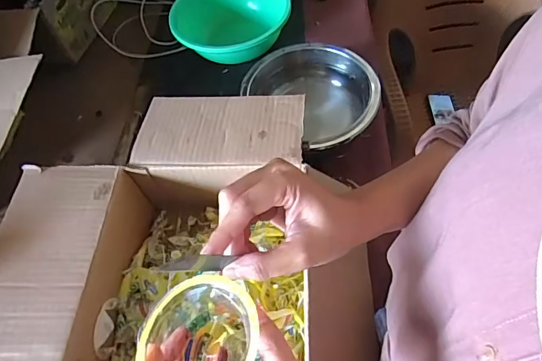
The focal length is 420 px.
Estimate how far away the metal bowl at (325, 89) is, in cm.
73.2
